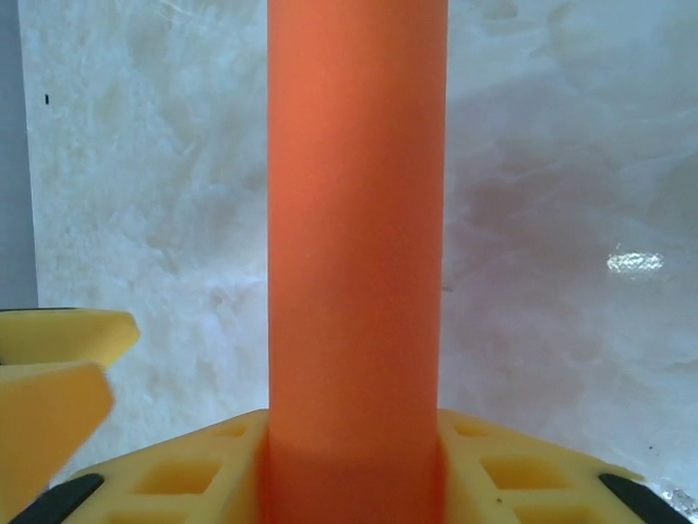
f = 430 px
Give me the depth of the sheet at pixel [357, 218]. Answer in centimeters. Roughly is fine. 7 centimeters.
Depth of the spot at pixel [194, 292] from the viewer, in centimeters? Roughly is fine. The depth is 30 centimeters.
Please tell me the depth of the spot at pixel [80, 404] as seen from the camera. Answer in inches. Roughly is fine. That's 4 inches.
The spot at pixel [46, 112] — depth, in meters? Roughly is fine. I'd estimate 0.46 meters.
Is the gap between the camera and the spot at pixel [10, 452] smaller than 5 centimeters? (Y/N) N
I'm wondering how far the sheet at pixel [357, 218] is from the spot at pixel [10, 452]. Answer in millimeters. Straight line: 81 millimeters.
